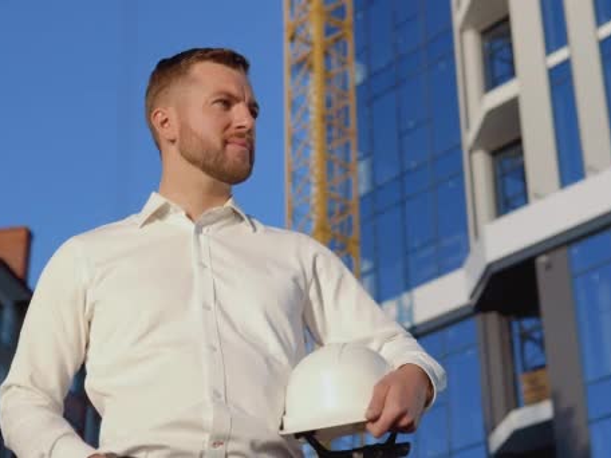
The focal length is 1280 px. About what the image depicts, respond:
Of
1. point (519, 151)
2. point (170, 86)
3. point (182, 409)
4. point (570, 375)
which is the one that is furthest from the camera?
point (519, 151)

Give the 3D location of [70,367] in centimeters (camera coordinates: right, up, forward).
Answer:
(-70, -41, 381)

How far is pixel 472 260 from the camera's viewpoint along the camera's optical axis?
3548cm

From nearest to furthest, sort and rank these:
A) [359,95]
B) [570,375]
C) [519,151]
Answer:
[570,375] < [519,151] < [359,95]

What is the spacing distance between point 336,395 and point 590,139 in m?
28.4

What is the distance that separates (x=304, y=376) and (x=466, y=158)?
3474 centimetres

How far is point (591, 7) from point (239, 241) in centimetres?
2932

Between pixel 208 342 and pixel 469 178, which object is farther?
pixel 469 178

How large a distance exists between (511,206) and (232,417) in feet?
110

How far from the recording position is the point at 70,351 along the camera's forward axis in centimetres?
381

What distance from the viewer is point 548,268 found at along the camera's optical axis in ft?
104

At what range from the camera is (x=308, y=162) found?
53.1 metres

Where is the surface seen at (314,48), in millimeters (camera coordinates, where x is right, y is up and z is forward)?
(361, 7457, 52941)

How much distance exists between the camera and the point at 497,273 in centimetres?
3356

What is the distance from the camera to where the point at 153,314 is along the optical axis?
370cm

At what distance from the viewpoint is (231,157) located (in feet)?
13.0

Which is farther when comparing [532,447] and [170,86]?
[532,447]

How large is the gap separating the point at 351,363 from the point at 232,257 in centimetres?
66

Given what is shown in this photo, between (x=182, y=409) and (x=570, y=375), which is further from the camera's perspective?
(x=570, y=375)

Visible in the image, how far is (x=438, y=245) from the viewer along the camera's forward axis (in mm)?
38397

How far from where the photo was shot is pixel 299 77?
54.7 m

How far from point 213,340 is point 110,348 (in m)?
0.31

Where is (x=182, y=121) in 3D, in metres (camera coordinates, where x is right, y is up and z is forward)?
(-0.38, 0.34, 4.02)
